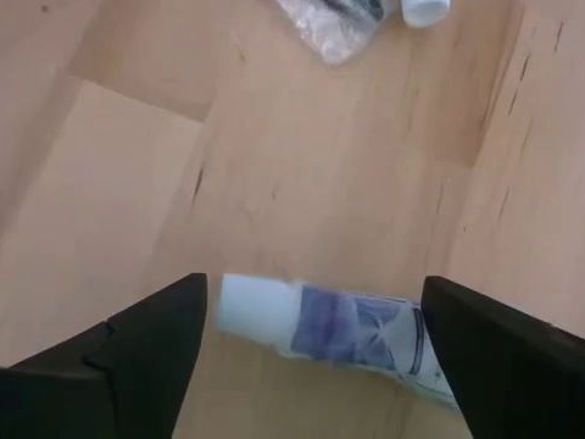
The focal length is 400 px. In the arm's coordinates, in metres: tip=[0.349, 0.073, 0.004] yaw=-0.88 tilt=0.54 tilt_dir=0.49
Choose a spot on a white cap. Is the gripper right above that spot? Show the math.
White cap: at (260, 300)
Going straight down, the gripper lands at: (324, 289)
Gap right in the image ≈ -0.018 m
Gap up in the image ≈ -0.003 m
Image right, in the arm's axes = (cos(yaw), sin(yaw)) = (cos(-0.88), sin(-0.88)) = (0.637, -0.771)
Image up, in the arm's axes = (-sin(yaw), cos(yaw)) = (0.771, 0.637)
Move = gap right · image right + gap up · image up = -0.018 · (0.637, -0.771) + (-0.003) · (0.771, 0.637) = (-0.014, 0.012) m
Target = tip + move = (0.349, 0.073) + (-0.014, 0.012) = (0.335, 0.085) m
Distance to move = √((-0.014)² + 0.012²) = 0.018 m
Lined up (within 0.02 m)? 0.018 < 0.02, so yes
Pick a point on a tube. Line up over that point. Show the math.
Tube: at (360, 331)
Going straight down, the gripper lands at: (324, 289)
Gap right in the image ≈ 0.007 m
Gap up in the image ≈ -0.010 m
Image right, in the arm's axes = (cos(yaw), sin(yaw)) = (cos(-0.88), sin(-0.88)) = (0.637, -0.771)
Image up, in the arm's axes = (-sin(yaw), cos(yaw)) = (0.771, 0.637)
Move = gap right · image right + gap up · image up = 0.007 · (0.637, -0.771) + (-0.010) · (0.771, 0.637) = (-0.003, -0.012) m
Target = tip + move = (0.349, 0.073) + (-0.003, -0.012) = (0.346, 0.061) m
Distance to move = √((-0.003)² + (-0.012)²) = 0.012 m
Already lined up (within 0.02 m)? 0.012 < 0.02, so yes
